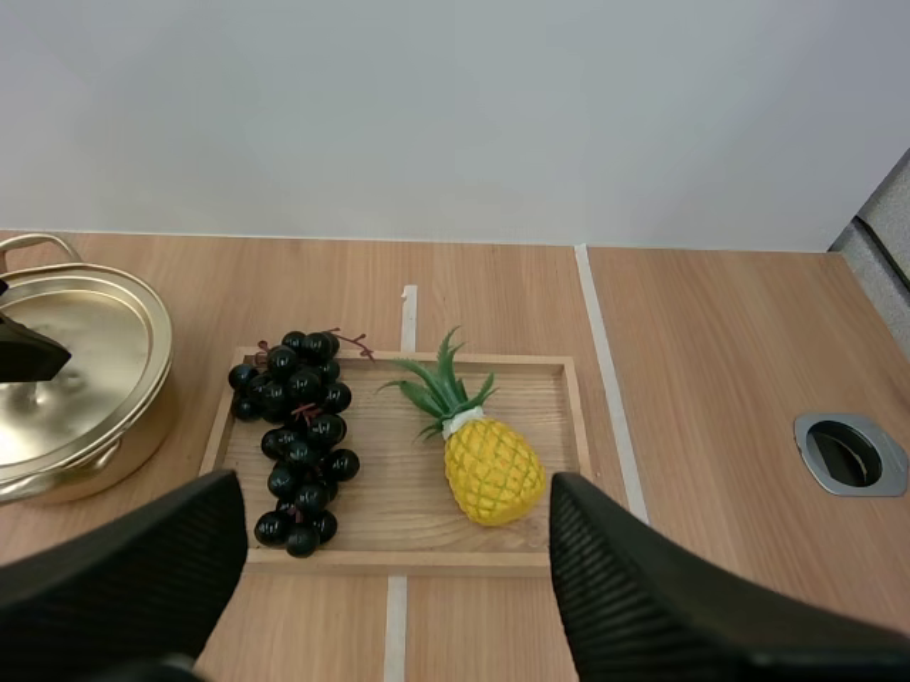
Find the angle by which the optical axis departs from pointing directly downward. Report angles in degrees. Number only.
37
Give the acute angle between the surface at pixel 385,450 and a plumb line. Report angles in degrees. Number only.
90
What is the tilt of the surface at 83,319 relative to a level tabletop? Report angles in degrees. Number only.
10
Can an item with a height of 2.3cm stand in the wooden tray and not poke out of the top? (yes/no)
no
